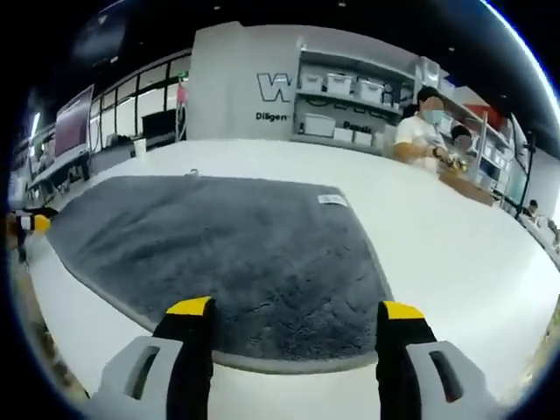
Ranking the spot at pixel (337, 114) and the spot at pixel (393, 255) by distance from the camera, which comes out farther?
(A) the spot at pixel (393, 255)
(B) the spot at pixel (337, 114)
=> (B)
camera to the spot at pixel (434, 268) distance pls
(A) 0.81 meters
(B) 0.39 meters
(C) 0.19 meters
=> (C)
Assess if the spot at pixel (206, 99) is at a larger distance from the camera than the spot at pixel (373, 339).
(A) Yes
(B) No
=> (A)
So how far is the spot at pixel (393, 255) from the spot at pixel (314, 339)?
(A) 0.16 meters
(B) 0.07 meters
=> (A)
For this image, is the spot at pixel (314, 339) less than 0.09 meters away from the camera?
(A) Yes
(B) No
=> (B)
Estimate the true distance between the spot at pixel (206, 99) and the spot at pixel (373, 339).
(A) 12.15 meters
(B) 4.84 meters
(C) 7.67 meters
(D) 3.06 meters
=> (D)
